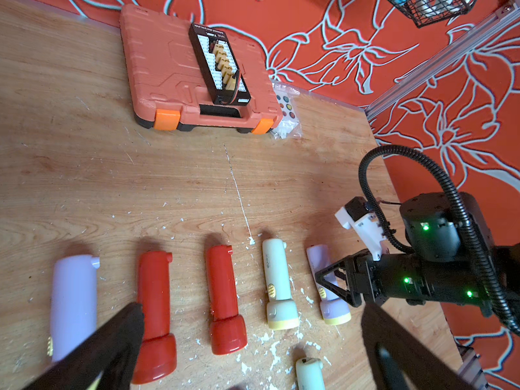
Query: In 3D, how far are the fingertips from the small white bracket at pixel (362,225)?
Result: 290 mm.
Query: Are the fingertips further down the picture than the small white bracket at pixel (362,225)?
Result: Yes.
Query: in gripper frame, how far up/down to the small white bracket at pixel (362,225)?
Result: 107 mm down.
